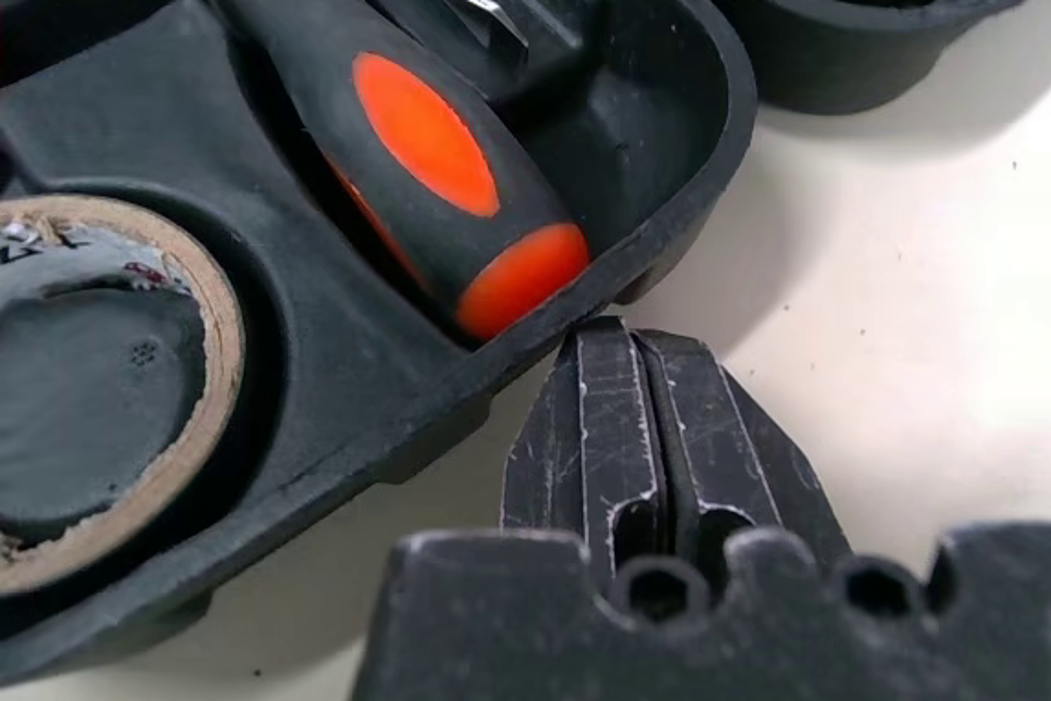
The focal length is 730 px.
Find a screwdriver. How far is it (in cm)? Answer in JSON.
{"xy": [430, 164], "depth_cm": 10.7}
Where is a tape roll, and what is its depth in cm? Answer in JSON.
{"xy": [92, 241], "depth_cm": 9.8}
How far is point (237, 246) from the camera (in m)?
0.099
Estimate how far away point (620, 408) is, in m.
0.075
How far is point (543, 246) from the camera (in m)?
0.105
